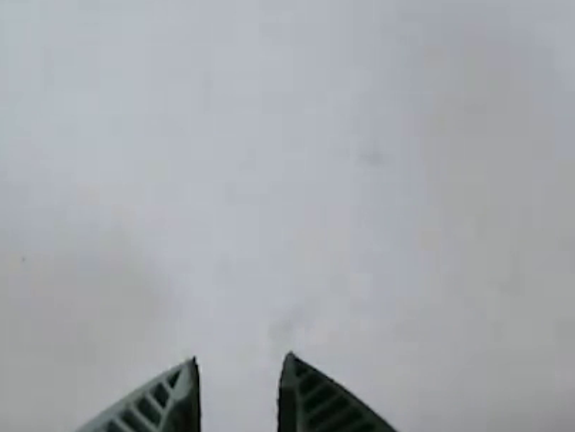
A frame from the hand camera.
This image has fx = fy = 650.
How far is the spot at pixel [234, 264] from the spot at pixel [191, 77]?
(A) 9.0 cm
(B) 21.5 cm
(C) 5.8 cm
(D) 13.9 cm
(C)

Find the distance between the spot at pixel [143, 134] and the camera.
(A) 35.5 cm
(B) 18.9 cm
(B)

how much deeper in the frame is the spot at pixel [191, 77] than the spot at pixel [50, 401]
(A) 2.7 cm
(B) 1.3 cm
(A)

